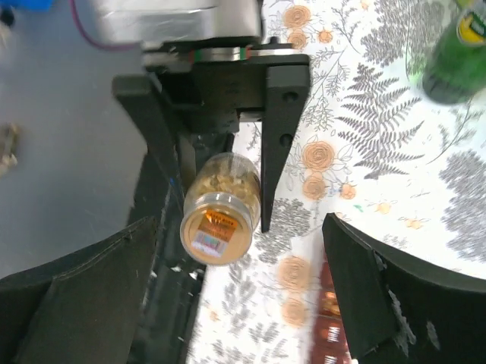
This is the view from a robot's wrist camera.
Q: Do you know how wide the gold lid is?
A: Approximately 3.7 centimetres
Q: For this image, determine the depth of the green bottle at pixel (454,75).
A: Approximately 30.2 centimetres
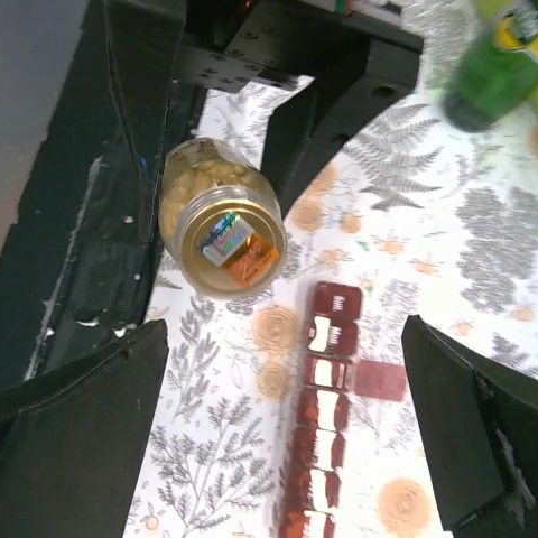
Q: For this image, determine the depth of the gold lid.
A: Approximately 15.7 centimetres
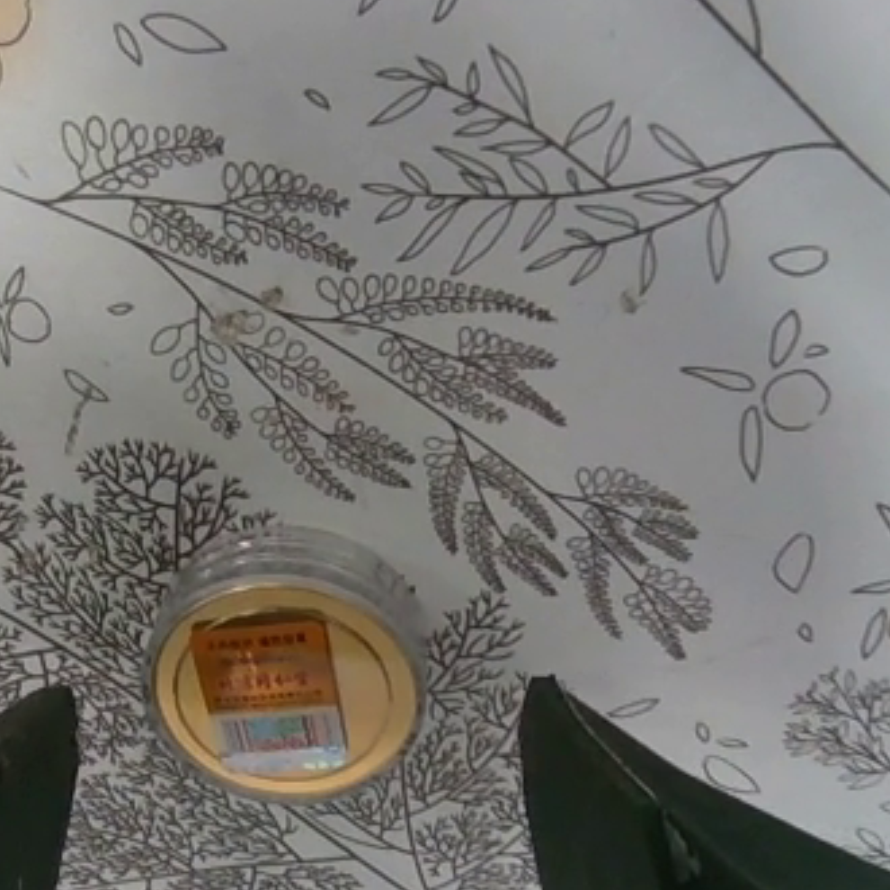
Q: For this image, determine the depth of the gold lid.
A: Approximately 14.7 centimetres
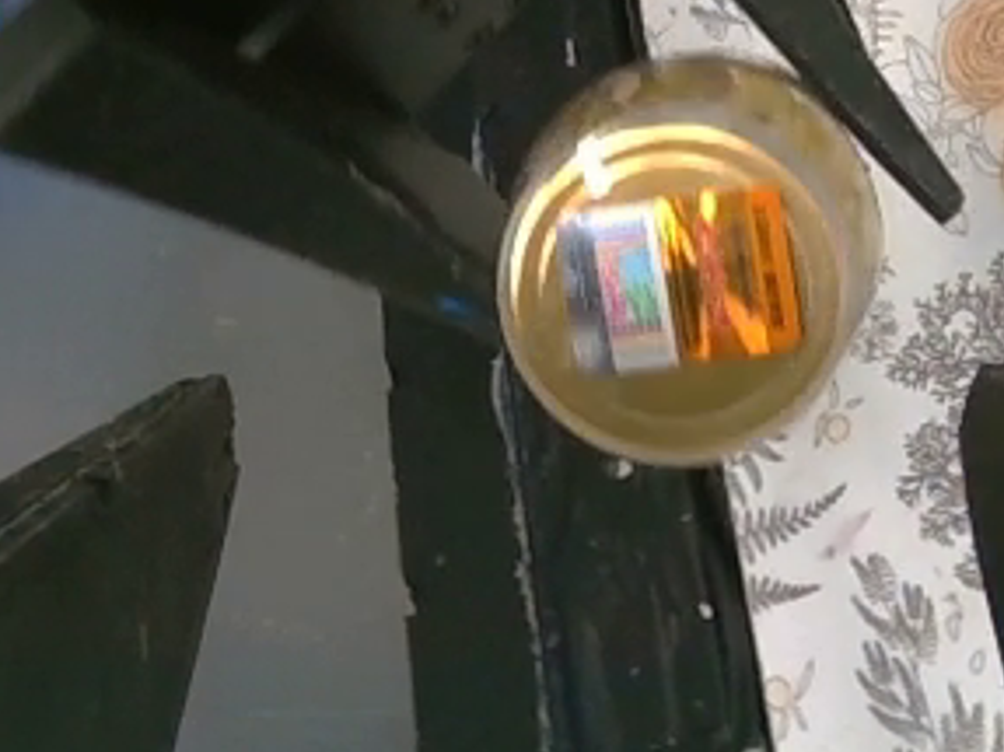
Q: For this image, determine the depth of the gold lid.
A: Approximately 15.3 centimetres
